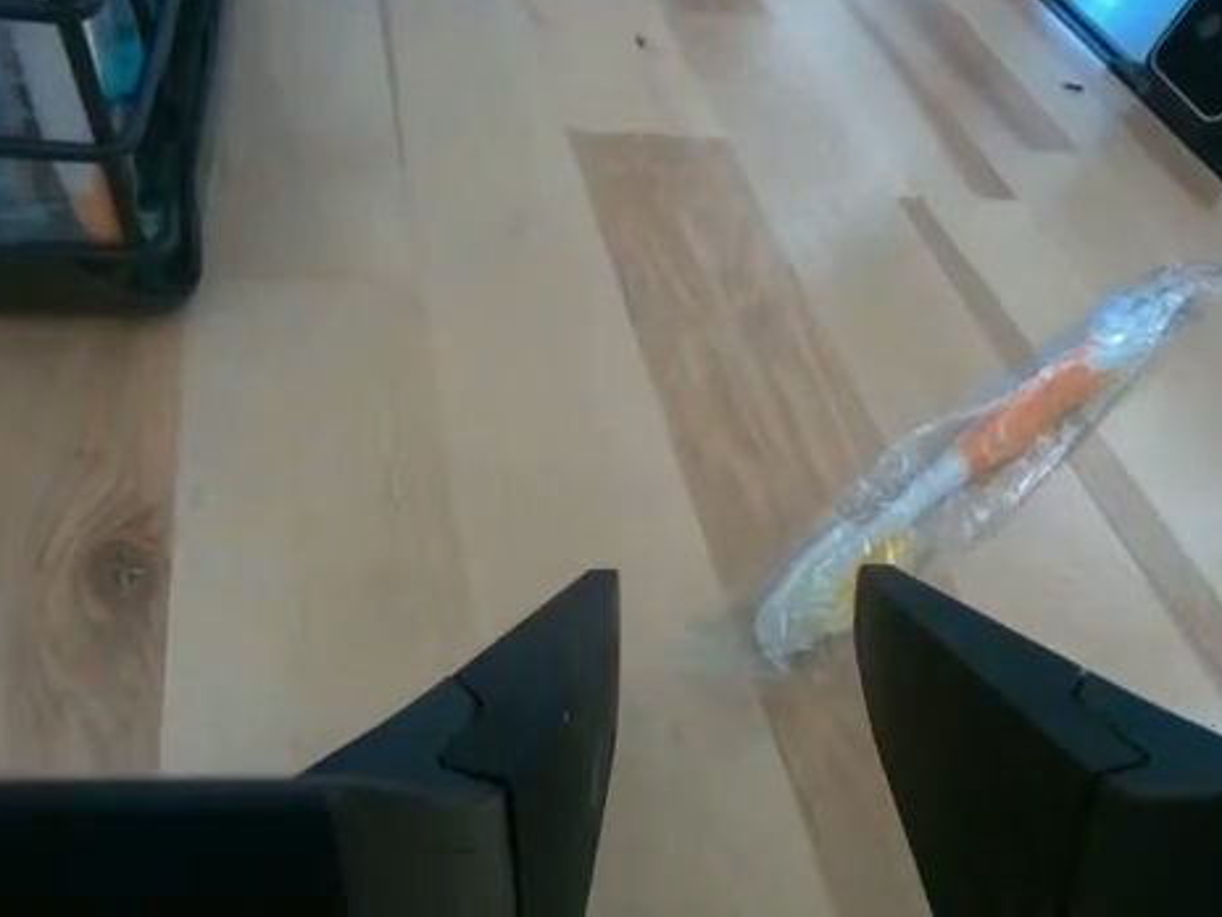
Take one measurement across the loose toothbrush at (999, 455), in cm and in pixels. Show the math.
Actual size: about 2.4 cm
Endpoints: (964, 406), (1026, 494)
Size in pixels = sqrt((1026 - 964)^2 + (494 - 406)^2) = 108 px
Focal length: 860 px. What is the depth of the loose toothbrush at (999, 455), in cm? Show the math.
Depth = focal length * actual size / size in pixels = 860 * 2.4 / 108 = 19.1 cm
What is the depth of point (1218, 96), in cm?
29.3
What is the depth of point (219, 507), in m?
0.138
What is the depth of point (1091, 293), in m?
0.234
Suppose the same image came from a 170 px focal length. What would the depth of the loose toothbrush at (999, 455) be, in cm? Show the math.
Depth = focal length * actual size / size in pixels = 170 * 2.4 / 108 = 3.8 cm
